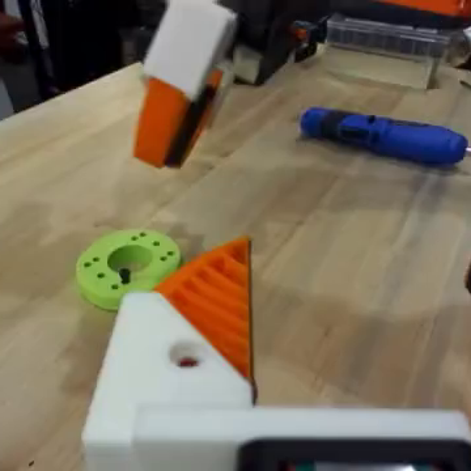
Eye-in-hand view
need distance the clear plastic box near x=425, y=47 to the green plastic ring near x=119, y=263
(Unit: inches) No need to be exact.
~24 inches

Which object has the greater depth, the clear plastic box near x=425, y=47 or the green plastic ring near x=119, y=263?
the clear plastic box

